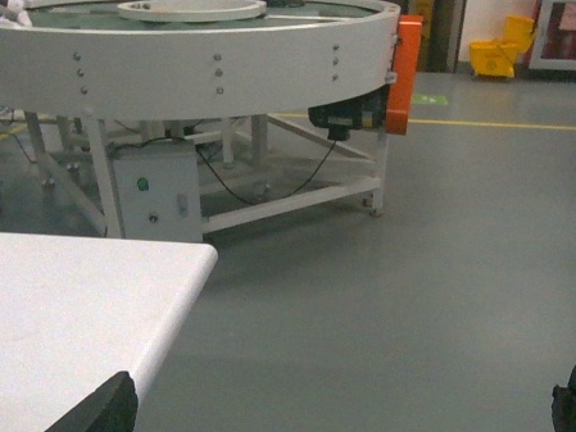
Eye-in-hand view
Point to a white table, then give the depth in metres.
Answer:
x=0, y=327, 0.45 m
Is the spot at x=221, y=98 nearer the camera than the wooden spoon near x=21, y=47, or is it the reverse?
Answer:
not visible
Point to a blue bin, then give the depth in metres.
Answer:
not in this picture
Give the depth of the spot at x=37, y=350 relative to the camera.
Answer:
roughly 0.42 m
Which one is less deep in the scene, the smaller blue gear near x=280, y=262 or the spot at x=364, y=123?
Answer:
smaller blue gear not found
